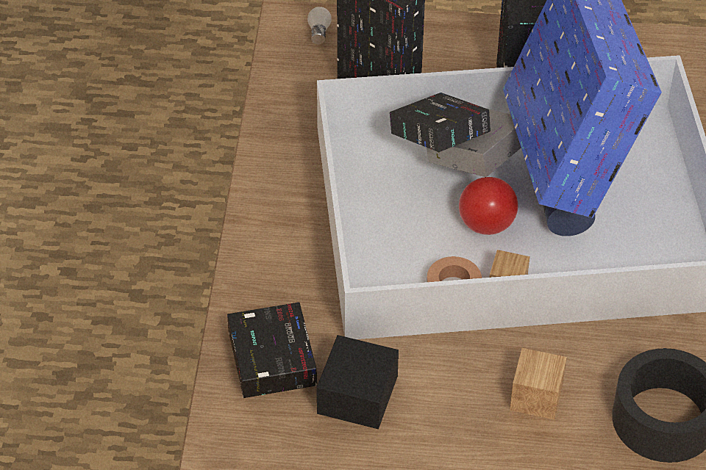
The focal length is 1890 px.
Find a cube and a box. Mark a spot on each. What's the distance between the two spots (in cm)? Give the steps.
Cube: at (537, 383), depth ≈ 181.7 cm
Box: at (271, 349), depth ≈ 186.2 cm
Difference across the image ≈ 25.9 cm
Depth difference = 186.2 − 181.7 = 4.5 cm
Straight-line distance = √(difference across the image² + depth difference²) = √(25.9² + 4.5²) = 26.3 cm
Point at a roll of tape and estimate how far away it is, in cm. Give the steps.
Pixel: (651, 429)
Edge pixels: (658, 349), (658, 461)
Size in the image = 461 − 349 = 112 px
Real size ≈ 11.0 cm
Depth = focal length × real size ÷ size in the image = 1890 × 11.0 ÷ 112 = 185.6 cm
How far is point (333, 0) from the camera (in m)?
3.659
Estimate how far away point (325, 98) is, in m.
2.061
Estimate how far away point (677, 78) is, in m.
2.071
